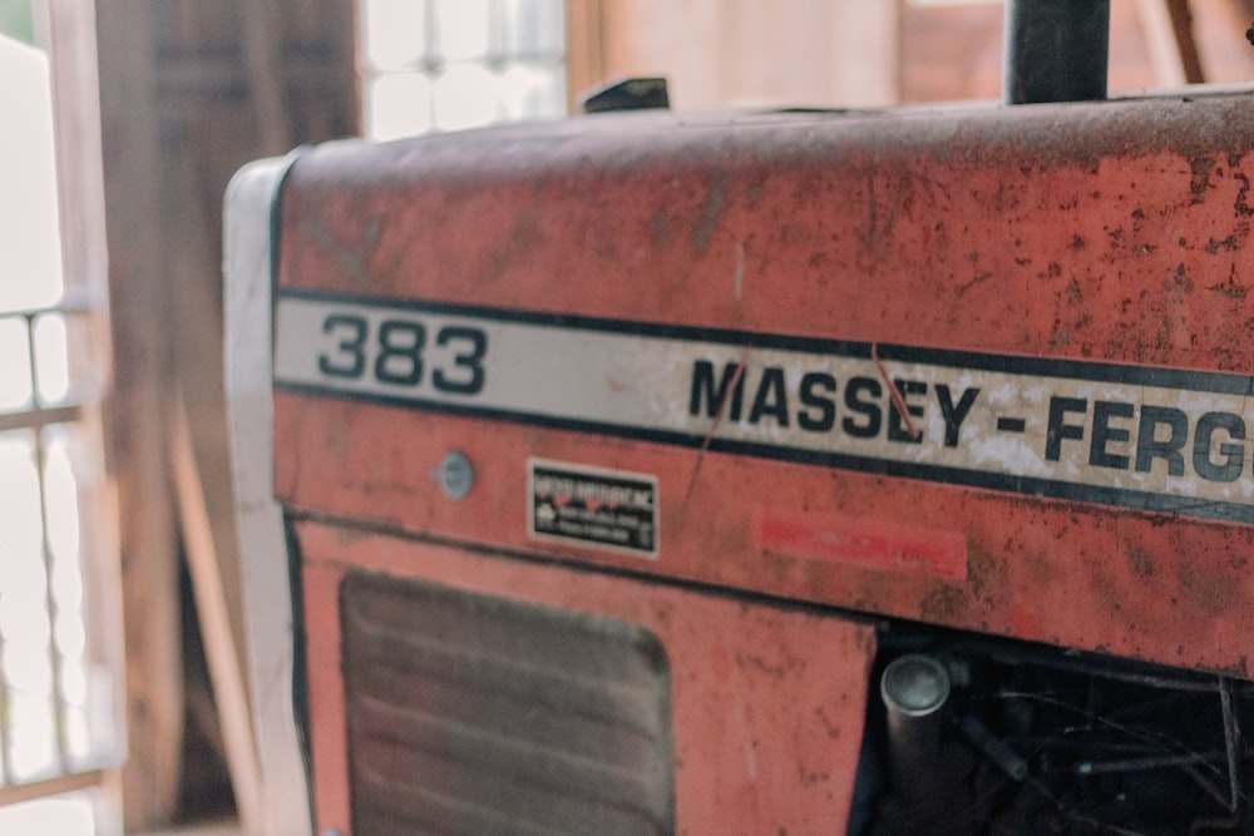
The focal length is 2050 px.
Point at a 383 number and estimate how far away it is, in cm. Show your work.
Pixel: (404, 354)
Opposite edges: (322, 332), (482, 364)
Span in the image = √((482 - 322)² + (364 - 332)²) = 163 px
Actual span ≈ 12.1 cm
Distance = focal length × actual span / span in the image = 2050 × 12.1 / 163 = 152.2 cm
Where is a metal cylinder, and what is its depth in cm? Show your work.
Pixel: (913, 720)
Opposite edges: (911, 796), (916, 653)
Span in the image = √((916 - 911)² + (796 - 653)²) = 143 px
Actual span ≈ 9.1 cm
Distance = focal length × actual span / span in the image = 2050 × 9.1 / 143 = 130.5 cm
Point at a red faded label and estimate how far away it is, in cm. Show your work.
Pixel: (862, 543)
Opposite edges: (754, 528), (964, 558)
Span in the image = √((964 - 754)² + (558 - 528)²) = 212 px
Actual span ≈ 13.6 cm
Distance = focal length × actual span / span in the image = 2050 × 13.6 / 212 = 131.5 cm
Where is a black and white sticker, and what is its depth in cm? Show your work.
Pixel: (592, 506)
Opposite edges: (527, 490), (656, 523)
Span in the image = √((656 - 527)² + (523 - 490)²) = 133 px
Actual span ≈ 9.3 cm
Distance = focal length × actual span / span in the image = 2050 × 9.3 / 133 = 143.3 cm
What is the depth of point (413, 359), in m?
1.527
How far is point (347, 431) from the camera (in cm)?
156.3
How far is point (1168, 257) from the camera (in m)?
1.211
